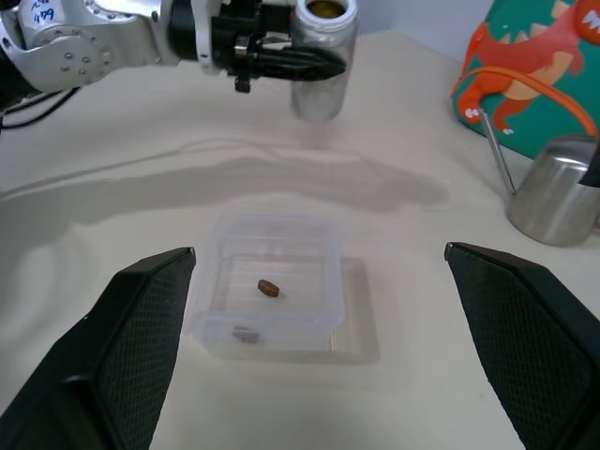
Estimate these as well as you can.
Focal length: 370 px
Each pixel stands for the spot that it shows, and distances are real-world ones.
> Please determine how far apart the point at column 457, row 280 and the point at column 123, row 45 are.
0.287m
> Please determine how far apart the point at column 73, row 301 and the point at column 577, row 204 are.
0.465m
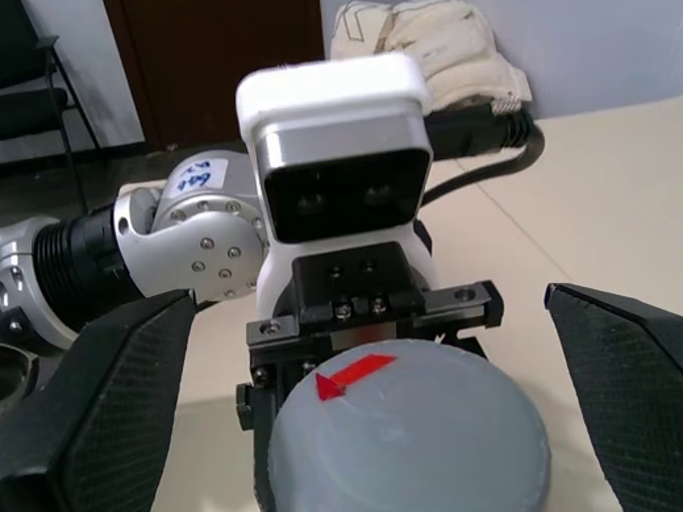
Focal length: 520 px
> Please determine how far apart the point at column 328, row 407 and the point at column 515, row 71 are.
1.179m
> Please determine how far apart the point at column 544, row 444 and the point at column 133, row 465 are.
0.062m
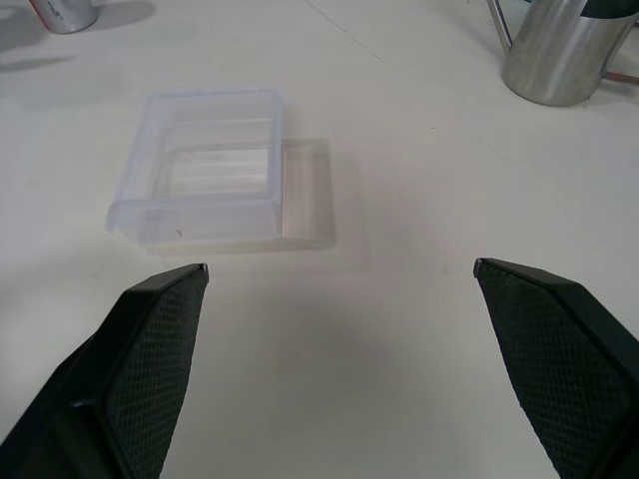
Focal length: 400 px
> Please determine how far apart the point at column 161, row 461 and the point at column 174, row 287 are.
0.032m
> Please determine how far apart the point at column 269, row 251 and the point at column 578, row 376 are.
0.211m
